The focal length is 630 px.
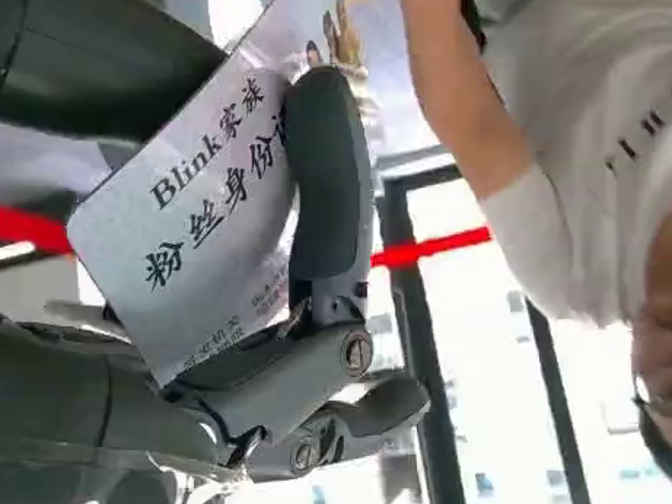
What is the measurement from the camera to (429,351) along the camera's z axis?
126.73 inches

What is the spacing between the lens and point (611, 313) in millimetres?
784

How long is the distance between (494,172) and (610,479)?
8.556ft

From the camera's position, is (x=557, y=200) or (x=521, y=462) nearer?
(x=557, y=200)

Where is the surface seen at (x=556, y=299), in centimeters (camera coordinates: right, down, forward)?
(27.9, 5.9, 81.6)

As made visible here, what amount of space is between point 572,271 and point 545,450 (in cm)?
245.1

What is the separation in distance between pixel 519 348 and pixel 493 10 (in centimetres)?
240.4

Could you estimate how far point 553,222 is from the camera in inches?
30.62

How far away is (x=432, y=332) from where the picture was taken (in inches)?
127.11

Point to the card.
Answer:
[204, 207]

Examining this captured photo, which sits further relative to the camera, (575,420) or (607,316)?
(575,420)

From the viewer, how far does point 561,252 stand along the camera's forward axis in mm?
789

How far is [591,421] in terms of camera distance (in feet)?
9.585

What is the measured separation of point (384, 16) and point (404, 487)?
221.0cm

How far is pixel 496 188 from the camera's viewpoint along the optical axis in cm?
74.8

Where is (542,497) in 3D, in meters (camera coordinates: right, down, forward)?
(0.936, 1.111, 2.946)

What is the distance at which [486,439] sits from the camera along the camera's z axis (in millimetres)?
3063
